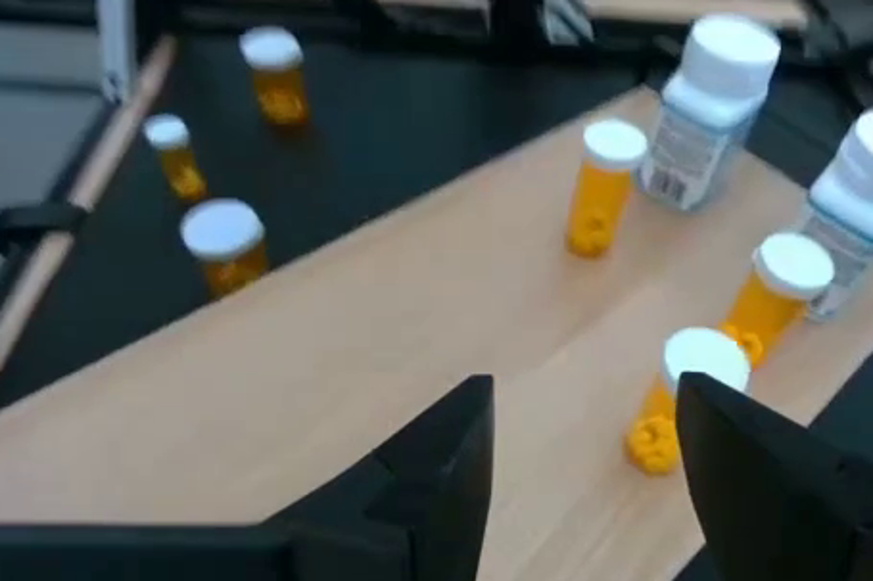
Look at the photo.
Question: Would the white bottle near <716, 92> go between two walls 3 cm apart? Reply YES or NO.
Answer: NO

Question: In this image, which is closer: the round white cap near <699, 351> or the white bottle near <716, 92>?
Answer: round white cap

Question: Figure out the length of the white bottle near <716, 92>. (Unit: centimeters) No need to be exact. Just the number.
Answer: 9

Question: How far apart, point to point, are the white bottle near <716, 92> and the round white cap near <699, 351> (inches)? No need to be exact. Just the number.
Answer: 5

